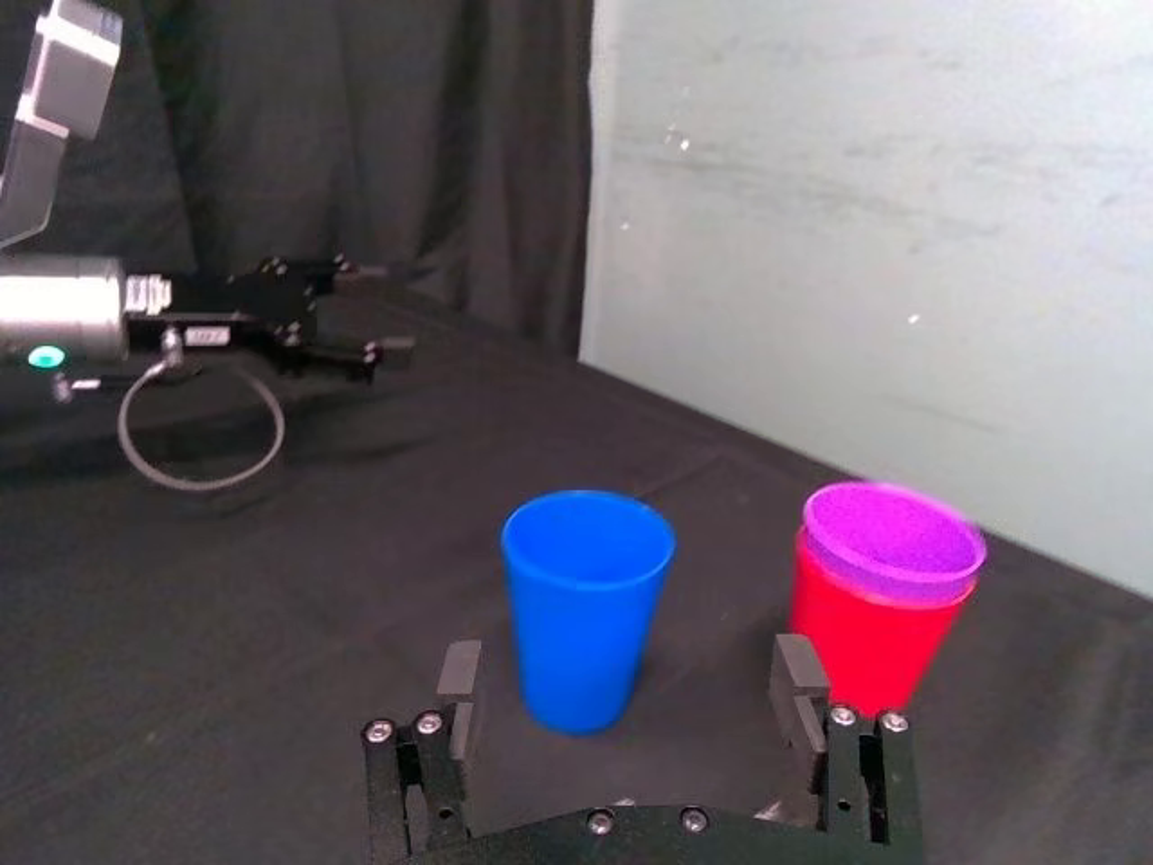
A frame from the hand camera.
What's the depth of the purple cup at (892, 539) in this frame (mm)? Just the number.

297

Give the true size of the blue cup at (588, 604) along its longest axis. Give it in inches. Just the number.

3.8

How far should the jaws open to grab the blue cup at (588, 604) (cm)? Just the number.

5.6

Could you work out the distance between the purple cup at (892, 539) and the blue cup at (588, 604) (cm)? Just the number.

14.0

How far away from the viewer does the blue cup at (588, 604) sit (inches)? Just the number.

9.6

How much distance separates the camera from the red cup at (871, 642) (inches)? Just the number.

10.1

